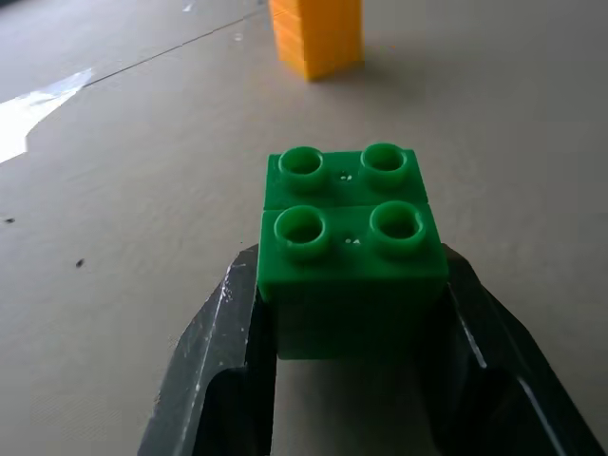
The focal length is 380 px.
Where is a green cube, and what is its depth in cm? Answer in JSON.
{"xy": [353, 266], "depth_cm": 6.5}
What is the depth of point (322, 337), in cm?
7.9
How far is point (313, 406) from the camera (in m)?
0.07
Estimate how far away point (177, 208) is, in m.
0.13
